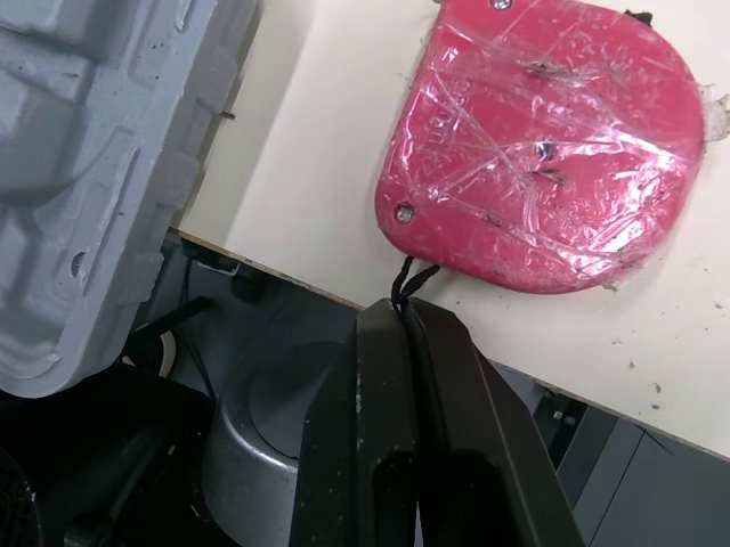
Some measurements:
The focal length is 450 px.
The real-world distance between the spot at pixel (351, 95) and the spot at pixel (289, 174) is approximately 2.4 cm.
The straight-line distance between the spot at pixel (582, 244) and the spot at pixel (212, 211) is 8.4 cm.
The depth of the spot at pixel (582, 244) is 8.9 cm.
The spot at pixel (335, 264) lies at a distance from the spot at pixel (145, 295) of about 4.9 cm.
The spot at pixel (145, 295) has a depth from the camera of 11.1 cm.
